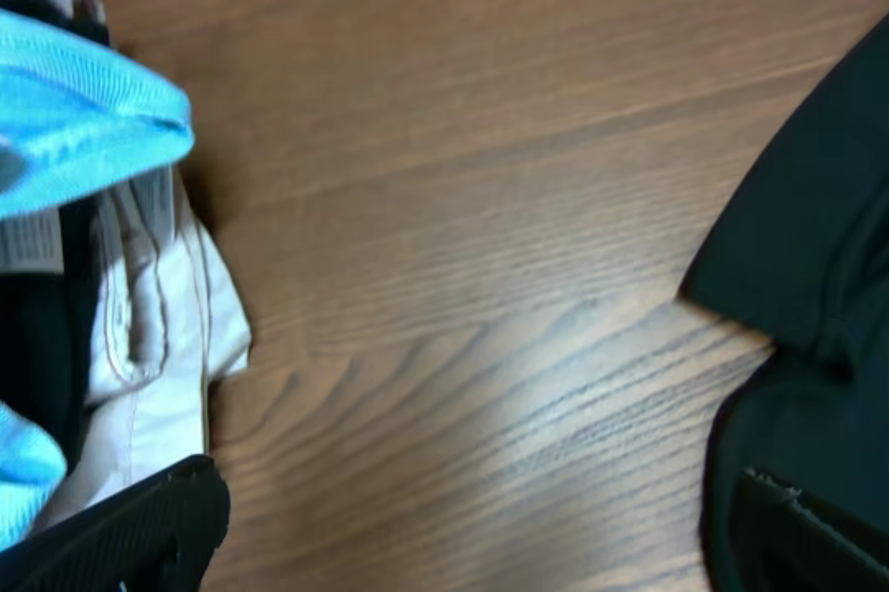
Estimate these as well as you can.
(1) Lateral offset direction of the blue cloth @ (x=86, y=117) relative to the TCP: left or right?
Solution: left
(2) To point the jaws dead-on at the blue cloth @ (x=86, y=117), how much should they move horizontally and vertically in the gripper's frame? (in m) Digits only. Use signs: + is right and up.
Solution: (-0.135, 0.048)
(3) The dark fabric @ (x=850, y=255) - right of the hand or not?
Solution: yes
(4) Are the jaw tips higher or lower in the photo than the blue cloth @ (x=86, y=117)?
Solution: lower
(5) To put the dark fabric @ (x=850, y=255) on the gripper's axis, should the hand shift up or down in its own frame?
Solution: down
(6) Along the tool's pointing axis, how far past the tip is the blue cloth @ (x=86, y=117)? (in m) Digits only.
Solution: 0.121
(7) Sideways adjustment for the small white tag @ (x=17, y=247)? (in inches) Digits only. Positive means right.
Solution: -6.1
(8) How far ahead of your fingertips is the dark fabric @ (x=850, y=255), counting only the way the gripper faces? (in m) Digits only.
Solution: 0.167
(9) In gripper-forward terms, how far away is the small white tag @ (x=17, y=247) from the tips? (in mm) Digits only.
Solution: 97
